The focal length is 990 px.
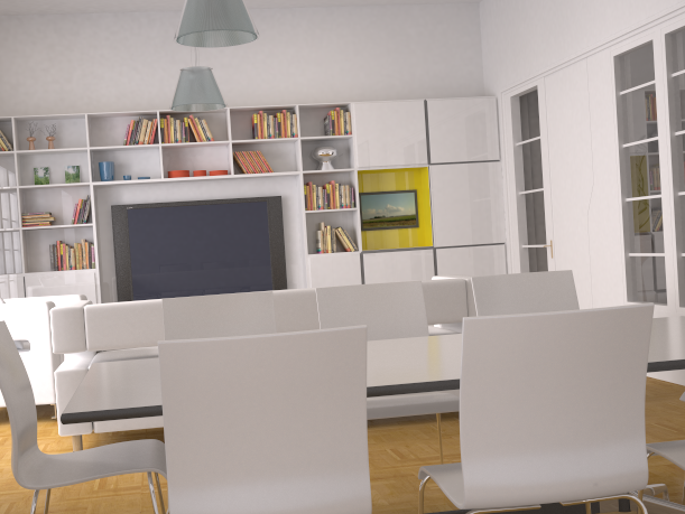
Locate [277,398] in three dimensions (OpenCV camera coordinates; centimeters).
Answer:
(-15, 32, 225)

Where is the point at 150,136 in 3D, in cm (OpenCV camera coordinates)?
(-183, -115, 945)

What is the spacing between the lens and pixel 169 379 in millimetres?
2206

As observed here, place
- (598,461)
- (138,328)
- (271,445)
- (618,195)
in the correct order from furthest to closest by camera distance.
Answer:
(618,195), (138,328), (598,461), (271,445)

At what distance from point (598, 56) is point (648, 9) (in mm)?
836

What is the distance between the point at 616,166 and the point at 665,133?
0.77m

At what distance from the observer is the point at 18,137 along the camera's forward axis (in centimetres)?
941

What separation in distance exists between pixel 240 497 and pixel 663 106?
539 centimetres

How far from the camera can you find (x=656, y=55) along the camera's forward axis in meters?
6.87

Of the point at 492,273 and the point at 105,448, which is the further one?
the point at 492,273

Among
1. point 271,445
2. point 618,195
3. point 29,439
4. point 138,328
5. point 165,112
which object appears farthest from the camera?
point 165,112

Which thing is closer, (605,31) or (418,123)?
(605,31)

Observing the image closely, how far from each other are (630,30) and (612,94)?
57cm

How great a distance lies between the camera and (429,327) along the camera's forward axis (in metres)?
6.58

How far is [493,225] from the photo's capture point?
9998 millimetres

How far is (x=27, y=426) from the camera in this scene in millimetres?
3253

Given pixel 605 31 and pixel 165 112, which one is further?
pixel 165 112

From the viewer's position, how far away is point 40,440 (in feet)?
20.2

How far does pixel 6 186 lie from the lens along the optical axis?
943 centimetres

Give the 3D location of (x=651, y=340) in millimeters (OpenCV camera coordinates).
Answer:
(1034, 282, 3351)

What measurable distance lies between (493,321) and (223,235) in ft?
24.9

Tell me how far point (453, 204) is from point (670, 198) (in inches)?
131

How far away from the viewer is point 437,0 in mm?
10136
